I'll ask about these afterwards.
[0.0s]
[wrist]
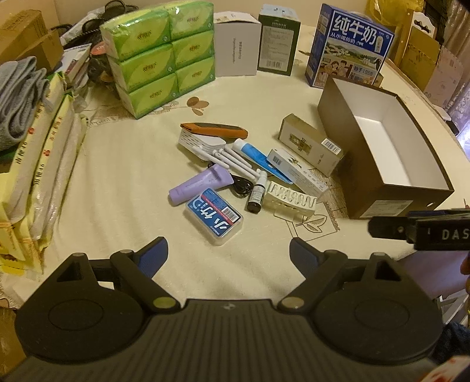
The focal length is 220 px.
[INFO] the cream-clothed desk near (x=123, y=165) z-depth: 42.5 centimetres
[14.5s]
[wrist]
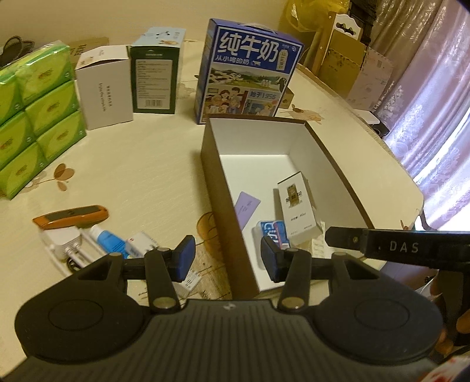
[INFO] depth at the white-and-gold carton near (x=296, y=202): 40.5 centimetres
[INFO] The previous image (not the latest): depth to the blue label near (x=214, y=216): 33.4 centimetres
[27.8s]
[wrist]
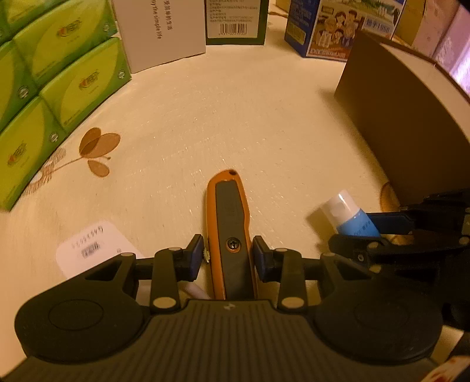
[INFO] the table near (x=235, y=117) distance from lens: 24.9 centimetres
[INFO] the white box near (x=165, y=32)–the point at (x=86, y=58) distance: 13.0 centimetres
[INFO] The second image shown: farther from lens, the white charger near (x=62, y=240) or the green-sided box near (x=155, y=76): the green-sided box
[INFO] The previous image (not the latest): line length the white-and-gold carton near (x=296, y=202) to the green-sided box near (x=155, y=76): 45.5 centimetres
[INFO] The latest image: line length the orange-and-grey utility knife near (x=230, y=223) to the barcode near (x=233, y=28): 35.9 centimetres
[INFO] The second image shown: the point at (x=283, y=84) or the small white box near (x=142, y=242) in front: the small white box near (x=142, y=242)
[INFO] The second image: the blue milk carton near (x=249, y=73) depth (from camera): 48.8 centimetres
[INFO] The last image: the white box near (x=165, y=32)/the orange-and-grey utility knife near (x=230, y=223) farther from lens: the white box
